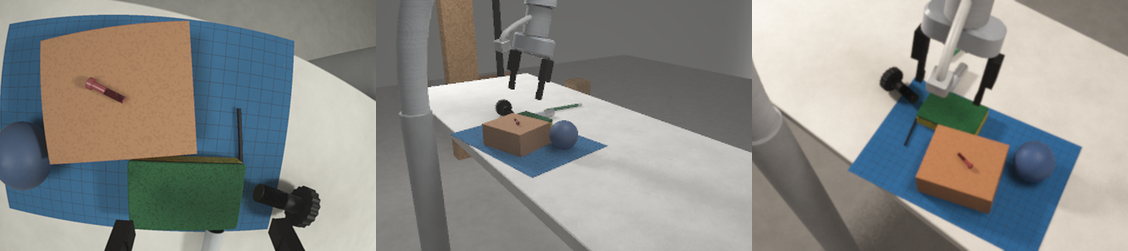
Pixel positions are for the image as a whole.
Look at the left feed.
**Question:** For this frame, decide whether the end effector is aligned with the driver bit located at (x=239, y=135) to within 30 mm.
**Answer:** no

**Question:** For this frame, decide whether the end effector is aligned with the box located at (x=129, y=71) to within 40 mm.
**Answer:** no

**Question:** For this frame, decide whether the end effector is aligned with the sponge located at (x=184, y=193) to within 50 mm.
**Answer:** yes

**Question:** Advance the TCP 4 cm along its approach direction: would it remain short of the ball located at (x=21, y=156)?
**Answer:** no

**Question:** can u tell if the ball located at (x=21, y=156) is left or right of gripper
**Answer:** left

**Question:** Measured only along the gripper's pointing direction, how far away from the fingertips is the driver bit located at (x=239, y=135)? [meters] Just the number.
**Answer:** 0.102

